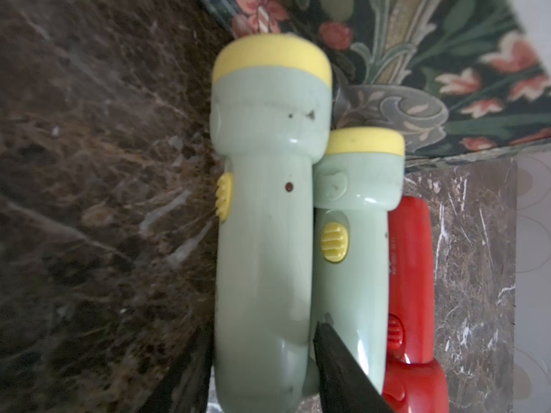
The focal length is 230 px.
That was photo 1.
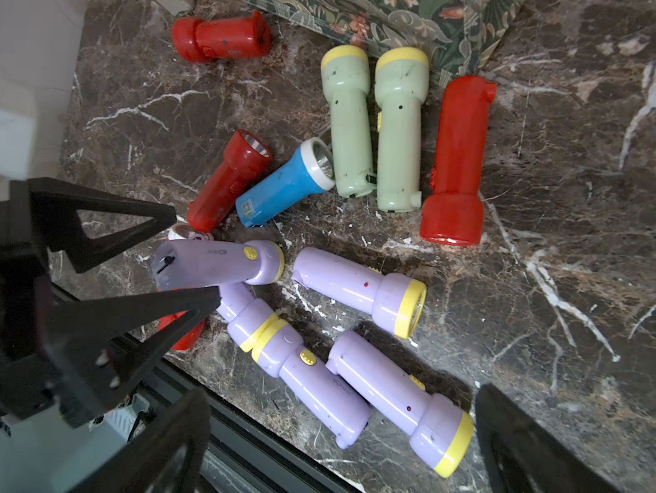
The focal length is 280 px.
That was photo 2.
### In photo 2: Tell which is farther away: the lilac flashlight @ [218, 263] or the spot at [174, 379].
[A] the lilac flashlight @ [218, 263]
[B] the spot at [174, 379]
[B]

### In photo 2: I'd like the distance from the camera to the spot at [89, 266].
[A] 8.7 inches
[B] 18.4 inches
[A]

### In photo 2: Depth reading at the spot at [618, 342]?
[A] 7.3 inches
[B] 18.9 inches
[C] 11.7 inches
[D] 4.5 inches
[A]

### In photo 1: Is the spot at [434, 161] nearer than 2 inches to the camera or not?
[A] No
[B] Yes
[A]

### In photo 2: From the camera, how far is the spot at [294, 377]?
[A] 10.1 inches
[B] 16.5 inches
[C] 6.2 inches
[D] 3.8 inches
[A]

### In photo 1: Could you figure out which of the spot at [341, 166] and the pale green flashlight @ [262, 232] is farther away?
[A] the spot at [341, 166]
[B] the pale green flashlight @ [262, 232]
[A]

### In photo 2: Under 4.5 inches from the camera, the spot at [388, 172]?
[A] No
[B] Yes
[A]

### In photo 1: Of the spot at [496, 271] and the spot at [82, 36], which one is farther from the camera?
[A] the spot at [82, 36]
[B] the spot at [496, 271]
[B]

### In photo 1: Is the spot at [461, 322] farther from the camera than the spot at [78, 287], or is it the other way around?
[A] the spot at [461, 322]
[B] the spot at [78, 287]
[A]

